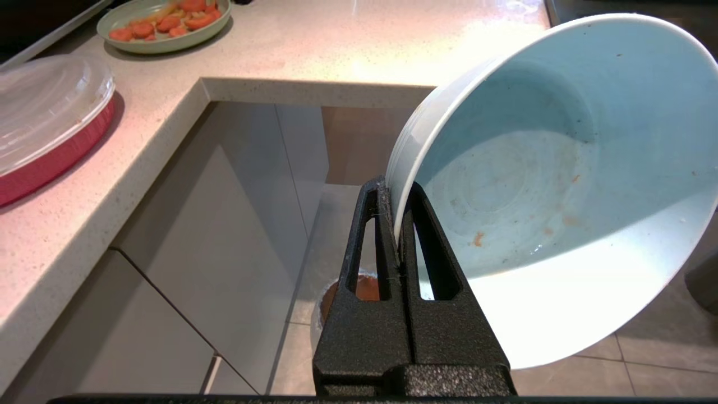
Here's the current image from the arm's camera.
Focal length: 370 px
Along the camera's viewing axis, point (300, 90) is 0.482m out.
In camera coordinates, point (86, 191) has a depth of 0.346m.
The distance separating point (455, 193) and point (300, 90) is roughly 0.343m.
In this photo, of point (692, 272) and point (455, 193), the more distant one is point (692, 272).
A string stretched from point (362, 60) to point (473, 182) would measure 0.360m.
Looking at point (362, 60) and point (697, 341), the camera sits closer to point (362, 60).
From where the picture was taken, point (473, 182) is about 0.200m away.
